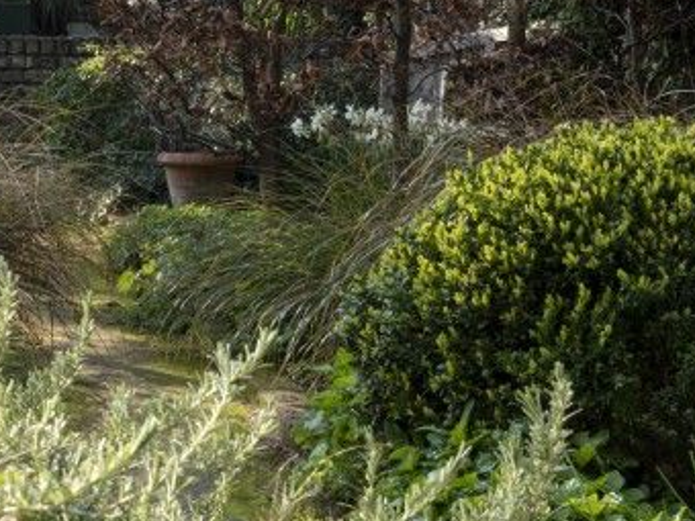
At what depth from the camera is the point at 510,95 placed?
8726 millimetres

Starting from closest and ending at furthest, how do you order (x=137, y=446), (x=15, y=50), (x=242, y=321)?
(x=137, y=446)
(x=242, y=321)
(x=15, y=50)

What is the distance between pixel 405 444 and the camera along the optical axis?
4.71m

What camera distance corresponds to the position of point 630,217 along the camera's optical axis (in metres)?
4.39

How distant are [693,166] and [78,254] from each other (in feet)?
7.89

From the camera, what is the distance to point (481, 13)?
897 cm

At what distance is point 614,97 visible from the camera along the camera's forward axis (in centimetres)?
926

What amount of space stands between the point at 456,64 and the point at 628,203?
4.85 metres

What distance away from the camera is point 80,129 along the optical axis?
37.7ft

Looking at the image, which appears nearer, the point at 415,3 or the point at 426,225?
the point at 426,225

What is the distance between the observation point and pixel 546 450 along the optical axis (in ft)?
6.39

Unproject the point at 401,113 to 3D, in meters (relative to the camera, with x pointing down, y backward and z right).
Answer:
(-0.76, -8.57, 0.28)

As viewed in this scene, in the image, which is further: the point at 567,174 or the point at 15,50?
the point at 15,50

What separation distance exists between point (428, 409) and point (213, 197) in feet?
17.3

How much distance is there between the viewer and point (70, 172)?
22.1 ft

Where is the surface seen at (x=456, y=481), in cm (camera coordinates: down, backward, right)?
(55, -418, 27)

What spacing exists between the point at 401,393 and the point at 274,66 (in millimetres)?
5359

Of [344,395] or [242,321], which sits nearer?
[344,395]

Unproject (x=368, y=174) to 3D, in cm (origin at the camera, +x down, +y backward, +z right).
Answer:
(-35, -682, 9)

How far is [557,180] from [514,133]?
255 centimetres

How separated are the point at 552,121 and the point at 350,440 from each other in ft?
9.71

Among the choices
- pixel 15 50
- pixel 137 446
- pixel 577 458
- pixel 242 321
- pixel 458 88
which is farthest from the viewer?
pixel 15 50

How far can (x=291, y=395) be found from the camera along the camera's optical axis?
5827mm
